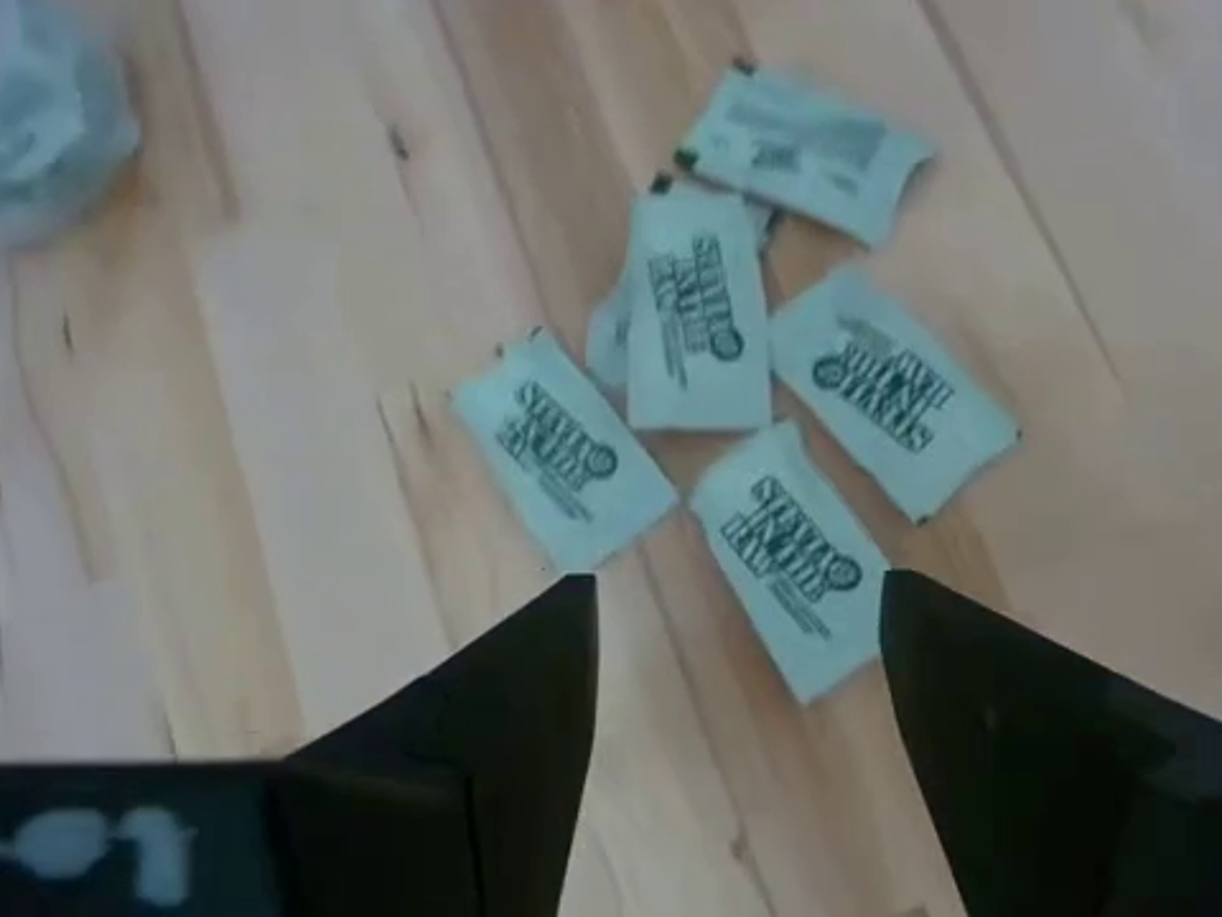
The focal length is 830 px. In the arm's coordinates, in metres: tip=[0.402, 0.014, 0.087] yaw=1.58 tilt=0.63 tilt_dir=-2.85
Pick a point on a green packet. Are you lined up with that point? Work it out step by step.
Green packet: at (795, 548)
Spot straight below the gripper: (794, 639)
Gap right in the image ≈ 0.001 m
Gap up in the image ≈ 0.021 m
Image right, in the arm's axes = (cos(yaw), sin(yaw)) = (cos(1.58), sin(1.58)) = (-0.009, 1.000)
Image up, in the arm's axes = (-sin(yaw), cos(yaw)) = (-1.000, -0.009)
Move = gap right · image right + gap up · image up = 0.001 · (-0.009, 1.000) + 0.021 · (-1.000, -0.009) = (-0.021, 0.001) m
Target = tip + move = (0.402, 0.014) + (-0.021, 0.001) = (0.381, 0.015) m
Distance to move = √((-0.021)² + 0.001²) = 0.021 m
Lined up (within 0.02 m)? 0.021 ≥ 0.02, so no
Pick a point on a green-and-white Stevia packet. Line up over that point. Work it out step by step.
Green-and-white Stevia packet: at (866, 368)
Spot straight below the gripper: (794, 639)
Gap right in the image ≈ 0.020 m
Gap up in the image ≈ 0.065 m
Image right, in the arm's axes = (cos(yaw), sin(yaw)) = (cos(1.58), sin(1.58)) = (-0.009, 1.000)
Image up, in the arm's axes = (-sin(yaw), cos(yaw)) = (-1.000, -0.009)
Move = gap right · image right + gap up · image up = 0.020 · (-0.009, 1.000) + 0.065 · (-1.000, -0.009) = (-0.065, 0.019) m
Target = tip + move = (0.402, 0.014) + (-0.065, 0.019) = (0.337, 0.033) m
Distance to move = √((-0.065)² + 0.019²) = 0.068 m
Lined up to begin with (within 0.02 m)? 0.068 ≥ 0.02, so no
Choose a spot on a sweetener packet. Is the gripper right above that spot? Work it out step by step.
Sweetener packet: at (698, 306)
Spot straight below the gripper: (794, 639)
Gap right in the image ≈ -0.020 m
Gap up in the image ≈ 0.081 m
Image right, in the arm's axes = (cos(yaw), sin(yaw)) = (cos(1.58), sin(1.58)) = (-0.009, 1.000)
Image up, in the arm's axes = (-sin(yaw), cos(yaw)) = (-1.000, -0.009)
Move = gap right · image right + gap up · image up = -0.020 · (-0.009, 1.000) + 0.081 · (-1.000, -0.009) = (-0.081, -0.021) m
Target = tip + move = (0.402, 0.014) + (-0.081, -0.021) = (0.321, -0.007) m
Distance to move = √((-0.081)² + (-0.021)²) = 0.084 m
Lined up (within 0.02 m)? 0.084 ≥ 0.02, so no
